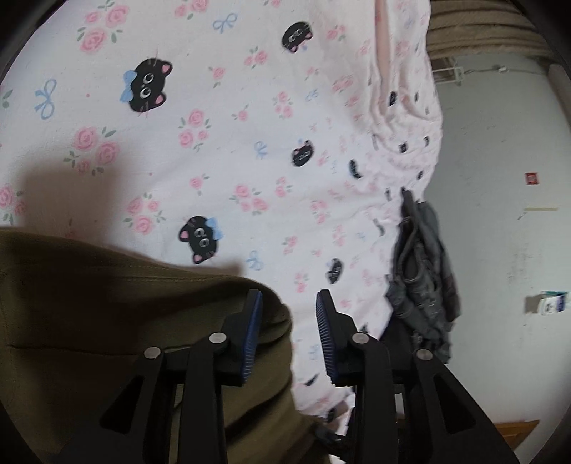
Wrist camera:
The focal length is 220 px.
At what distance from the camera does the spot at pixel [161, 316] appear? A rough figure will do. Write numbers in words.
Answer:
eleven centimetres
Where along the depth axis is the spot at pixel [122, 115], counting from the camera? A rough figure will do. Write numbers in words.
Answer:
nine centimetres
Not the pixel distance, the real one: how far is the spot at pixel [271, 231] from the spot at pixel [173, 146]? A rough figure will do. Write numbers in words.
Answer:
eleven centimetres
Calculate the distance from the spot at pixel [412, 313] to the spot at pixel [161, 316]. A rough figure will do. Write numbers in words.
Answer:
forty-nine centimetres
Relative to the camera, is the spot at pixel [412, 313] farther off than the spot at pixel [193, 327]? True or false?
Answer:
true
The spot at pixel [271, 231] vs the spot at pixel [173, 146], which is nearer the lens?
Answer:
the spot at pixel [173, 146]
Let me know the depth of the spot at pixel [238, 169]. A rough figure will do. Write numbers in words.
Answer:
sixteen centimetres
